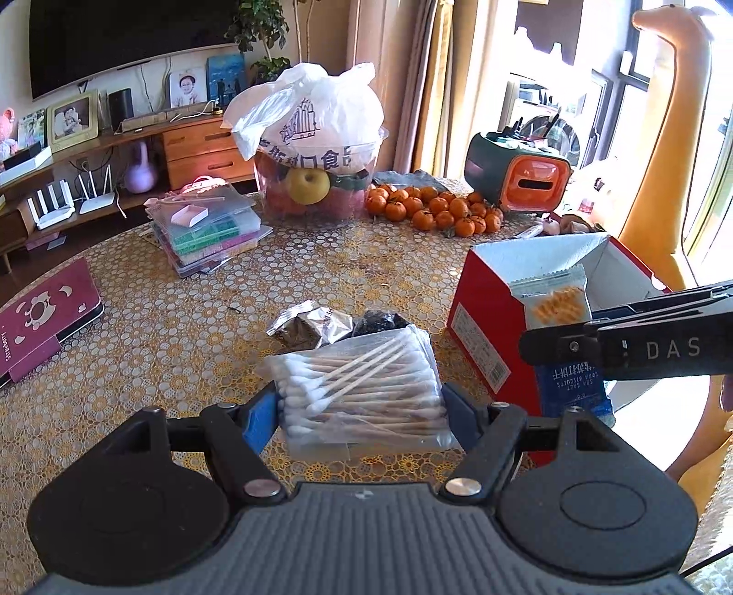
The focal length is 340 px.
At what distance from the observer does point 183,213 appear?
43.7 cm

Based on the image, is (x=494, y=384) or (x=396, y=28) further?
(x=396, y=28)

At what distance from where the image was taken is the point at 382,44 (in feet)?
4.029

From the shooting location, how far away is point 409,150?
1.475m

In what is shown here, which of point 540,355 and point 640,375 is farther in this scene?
point 540,355

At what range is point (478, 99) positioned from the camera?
4.396 feet

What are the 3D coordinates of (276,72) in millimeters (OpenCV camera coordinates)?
(-407, -1101, 1320)

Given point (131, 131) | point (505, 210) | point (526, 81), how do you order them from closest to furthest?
point (505, 210) → point (131, 131) → point (526, 81)

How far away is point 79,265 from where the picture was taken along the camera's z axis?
394 millimetres

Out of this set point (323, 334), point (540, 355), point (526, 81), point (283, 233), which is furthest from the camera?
point (526, 81)

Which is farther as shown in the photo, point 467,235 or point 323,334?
point 467,235

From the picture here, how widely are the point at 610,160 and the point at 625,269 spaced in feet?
8.205

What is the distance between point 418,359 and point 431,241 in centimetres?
41.1

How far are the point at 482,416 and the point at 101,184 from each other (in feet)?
6.350

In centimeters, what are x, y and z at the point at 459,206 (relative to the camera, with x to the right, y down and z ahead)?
(16.1, -16.4, 54.2)

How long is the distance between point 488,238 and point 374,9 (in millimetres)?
1360

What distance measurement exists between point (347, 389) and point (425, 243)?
0.424 meters

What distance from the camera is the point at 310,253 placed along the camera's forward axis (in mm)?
481

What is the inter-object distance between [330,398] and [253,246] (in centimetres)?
39.8

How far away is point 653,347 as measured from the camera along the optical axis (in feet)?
0.253

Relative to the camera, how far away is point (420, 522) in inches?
1.96

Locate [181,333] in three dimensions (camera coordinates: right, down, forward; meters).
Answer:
(-0.206, 0.033, 0.349)

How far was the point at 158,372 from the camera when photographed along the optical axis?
0.307 metres
